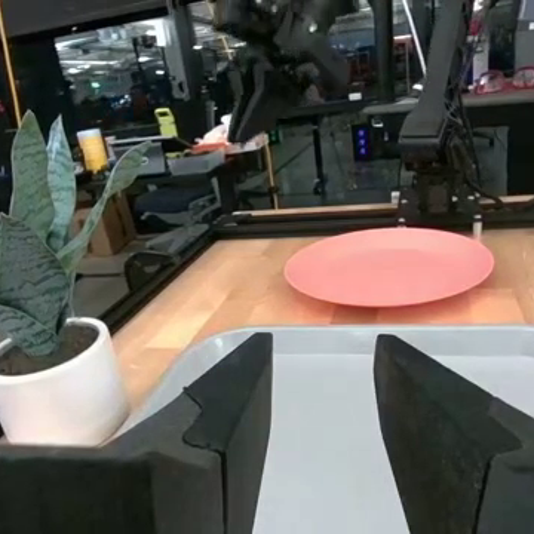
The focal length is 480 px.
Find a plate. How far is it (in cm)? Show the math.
Location: (386, 267)
Endpoints: (285, 267), (491, 267)
Apparent span = 491 - 285 = 206 px
Physical span ≈ 25.1 cm
Distance = focal length × physical span / apparent span = 480 × 25.1 / 206 = 58.5 cm
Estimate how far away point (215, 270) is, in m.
0.698
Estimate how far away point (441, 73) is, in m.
0.679
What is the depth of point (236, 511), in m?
0.066
